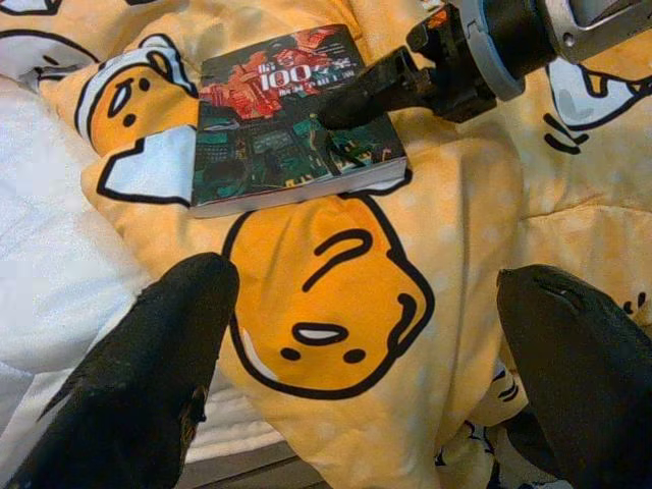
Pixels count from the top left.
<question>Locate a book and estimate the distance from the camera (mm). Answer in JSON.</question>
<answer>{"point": [286, 123], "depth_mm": 302}</answer>
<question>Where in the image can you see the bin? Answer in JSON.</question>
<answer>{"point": null}</answer>
